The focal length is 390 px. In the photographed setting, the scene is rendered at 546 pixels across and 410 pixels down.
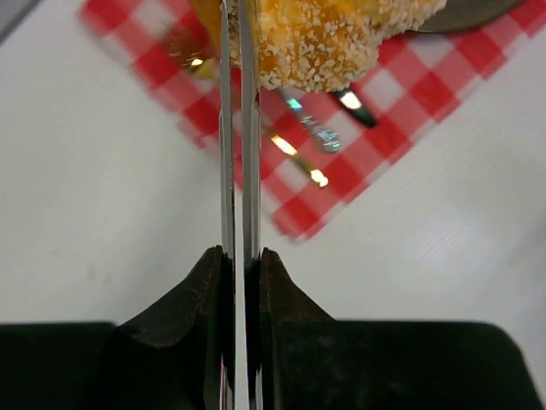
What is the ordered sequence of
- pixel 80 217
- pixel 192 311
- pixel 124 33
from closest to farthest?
pixel 192 311
pixel 124 33
pixel 80 217

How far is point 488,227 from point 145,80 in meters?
0.364

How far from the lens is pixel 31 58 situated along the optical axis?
36.1 cm

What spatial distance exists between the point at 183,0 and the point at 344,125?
0.618 feet

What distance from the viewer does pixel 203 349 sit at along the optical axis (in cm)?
7.9

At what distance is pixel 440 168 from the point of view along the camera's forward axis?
0.380 m

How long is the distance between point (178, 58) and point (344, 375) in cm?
37.3

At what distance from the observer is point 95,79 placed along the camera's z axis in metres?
0.365

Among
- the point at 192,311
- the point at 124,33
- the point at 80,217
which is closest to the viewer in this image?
the point at 192,311

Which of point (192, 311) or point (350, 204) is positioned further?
point (350, 204)

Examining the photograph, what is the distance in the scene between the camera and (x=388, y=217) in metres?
0.384

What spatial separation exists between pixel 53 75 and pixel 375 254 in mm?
358

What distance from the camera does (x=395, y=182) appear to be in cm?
38.0

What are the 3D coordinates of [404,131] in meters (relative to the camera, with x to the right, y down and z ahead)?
(0.125, -0.070, 0.372)

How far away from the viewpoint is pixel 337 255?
1.271 ft

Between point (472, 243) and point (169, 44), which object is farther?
point (472, 243)

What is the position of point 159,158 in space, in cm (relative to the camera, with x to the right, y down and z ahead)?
(-11.1, -4.6, 37.4)

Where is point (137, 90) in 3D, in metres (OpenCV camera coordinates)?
(-0.130, -0.110, 0.366)

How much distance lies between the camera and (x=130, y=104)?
1.207 feet

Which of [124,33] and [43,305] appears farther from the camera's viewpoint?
[43,305]

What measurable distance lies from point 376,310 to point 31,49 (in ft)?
1.392

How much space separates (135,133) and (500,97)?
352 millimetres

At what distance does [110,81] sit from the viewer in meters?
0.365
